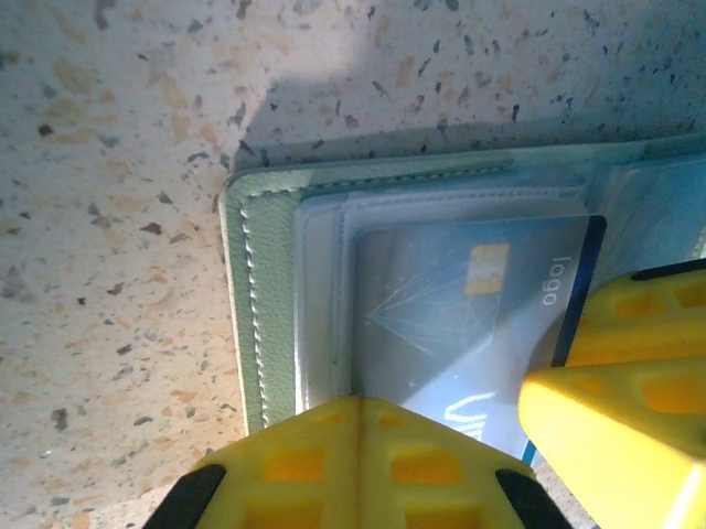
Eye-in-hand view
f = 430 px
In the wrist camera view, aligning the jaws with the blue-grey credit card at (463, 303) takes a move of 2.2 centimeters right and 2.5 centimeters up.
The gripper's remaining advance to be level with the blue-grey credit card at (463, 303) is 0.9 centimeters.
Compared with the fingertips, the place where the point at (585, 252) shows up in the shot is higher.
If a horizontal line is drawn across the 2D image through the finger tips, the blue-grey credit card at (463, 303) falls above it.
